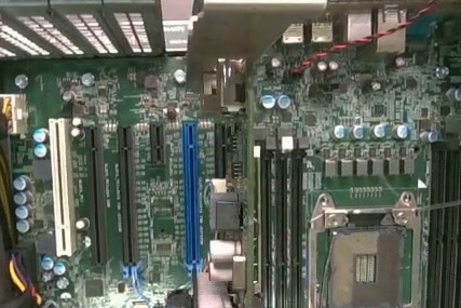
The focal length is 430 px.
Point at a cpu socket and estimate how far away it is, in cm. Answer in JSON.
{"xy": [365, 269], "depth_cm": 28.7}
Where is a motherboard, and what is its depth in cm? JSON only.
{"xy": [148, 230], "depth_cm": 28.1}
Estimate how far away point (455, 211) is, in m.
0.283
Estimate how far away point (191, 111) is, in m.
0.274
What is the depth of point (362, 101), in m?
0.277
